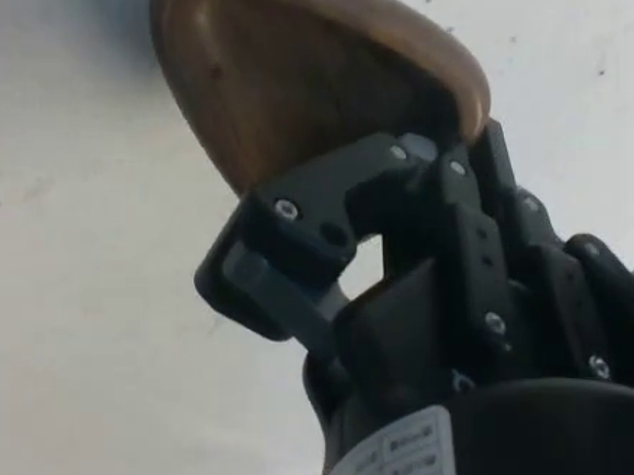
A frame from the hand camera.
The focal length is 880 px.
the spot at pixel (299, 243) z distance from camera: 15 centimetres
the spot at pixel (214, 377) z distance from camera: 45 centimetres
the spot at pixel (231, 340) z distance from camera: 43 centimetres
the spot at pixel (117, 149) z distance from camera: 31 centimetres
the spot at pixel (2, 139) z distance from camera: 28 centimetres
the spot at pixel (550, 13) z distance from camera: 36 centimetres
